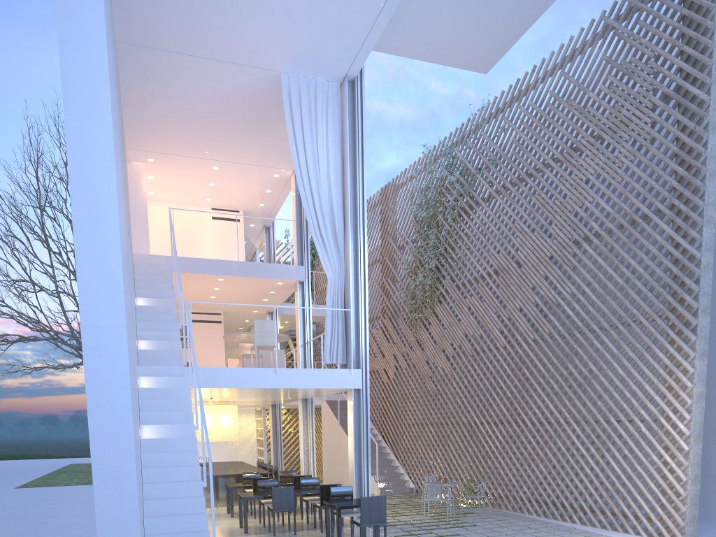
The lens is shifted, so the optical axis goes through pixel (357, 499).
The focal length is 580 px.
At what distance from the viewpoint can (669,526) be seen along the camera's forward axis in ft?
14.2

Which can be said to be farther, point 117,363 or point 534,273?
point 534,273

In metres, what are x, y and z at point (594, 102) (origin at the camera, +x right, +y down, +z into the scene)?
(1.95, -3.27, 4.74)

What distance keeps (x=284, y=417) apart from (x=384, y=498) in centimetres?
687

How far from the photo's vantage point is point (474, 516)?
5645 millimetres

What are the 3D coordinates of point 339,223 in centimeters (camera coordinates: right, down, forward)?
(-16, -236, 490)

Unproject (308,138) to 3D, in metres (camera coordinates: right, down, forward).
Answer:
(-0.40, -2.97, 4.72)

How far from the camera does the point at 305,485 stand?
555 centimetres

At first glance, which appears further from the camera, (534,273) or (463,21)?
(534,273)

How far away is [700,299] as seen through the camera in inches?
161

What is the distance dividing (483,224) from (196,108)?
3.04 metres

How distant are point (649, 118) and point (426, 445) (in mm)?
3932

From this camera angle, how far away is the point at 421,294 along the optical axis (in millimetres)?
7052

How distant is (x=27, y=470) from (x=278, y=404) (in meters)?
8.32

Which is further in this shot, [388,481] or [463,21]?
[388,481]

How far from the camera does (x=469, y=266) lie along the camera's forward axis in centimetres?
625

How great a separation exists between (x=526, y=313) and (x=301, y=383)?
94.8 inches

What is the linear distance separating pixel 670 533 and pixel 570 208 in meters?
2.89

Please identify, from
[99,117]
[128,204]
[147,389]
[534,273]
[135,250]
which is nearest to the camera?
[99,117]

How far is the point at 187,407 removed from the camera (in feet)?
13.9

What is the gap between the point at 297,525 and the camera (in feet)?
17.4

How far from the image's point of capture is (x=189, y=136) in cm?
562

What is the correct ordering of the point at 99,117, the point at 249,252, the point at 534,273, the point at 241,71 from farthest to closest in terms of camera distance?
1. the point at 249,252
2. the point at 534,273
3. the point at 241,71
4. the point at 99,117
